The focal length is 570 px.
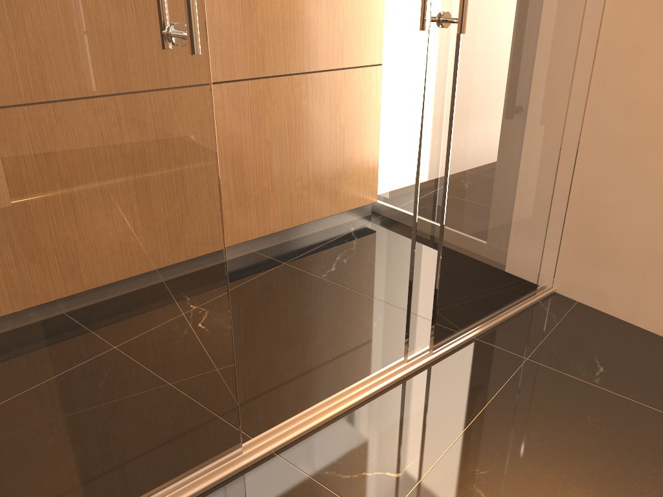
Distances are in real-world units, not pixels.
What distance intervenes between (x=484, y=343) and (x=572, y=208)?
761 millimetres

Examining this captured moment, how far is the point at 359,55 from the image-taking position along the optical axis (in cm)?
313

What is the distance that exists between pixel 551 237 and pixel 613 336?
1.63 feet

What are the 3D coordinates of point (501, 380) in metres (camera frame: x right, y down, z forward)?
(0.64, 0.49, 2.15)

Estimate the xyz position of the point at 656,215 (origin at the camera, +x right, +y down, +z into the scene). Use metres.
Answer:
(1.31, -0.13, 2.31)

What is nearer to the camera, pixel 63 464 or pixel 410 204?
pixel 63 464

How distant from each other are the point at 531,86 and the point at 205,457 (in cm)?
168

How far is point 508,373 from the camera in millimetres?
2191

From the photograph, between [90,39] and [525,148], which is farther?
[525,148]

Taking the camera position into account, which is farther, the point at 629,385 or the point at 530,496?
the point at 629,385

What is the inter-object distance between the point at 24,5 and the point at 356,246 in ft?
7.73

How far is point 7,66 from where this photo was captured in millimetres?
1052

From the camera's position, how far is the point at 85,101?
1158mm

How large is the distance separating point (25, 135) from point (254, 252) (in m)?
2.09

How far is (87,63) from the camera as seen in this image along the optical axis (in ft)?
3.73

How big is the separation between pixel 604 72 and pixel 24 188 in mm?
2160

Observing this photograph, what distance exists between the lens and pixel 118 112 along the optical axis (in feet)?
3.96

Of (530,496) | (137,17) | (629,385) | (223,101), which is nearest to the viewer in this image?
(137,17)

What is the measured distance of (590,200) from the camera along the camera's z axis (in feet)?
8.23

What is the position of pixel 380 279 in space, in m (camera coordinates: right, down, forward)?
(0.25, 0.16, 2.88)

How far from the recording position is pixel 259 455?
1.78 meters

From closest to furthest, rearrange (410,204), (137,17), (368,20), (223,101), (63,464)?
(137,17)
(63,464)
(223,101)
(368,20)
(410,204)

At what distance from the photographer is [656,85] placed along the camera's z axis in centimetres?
218
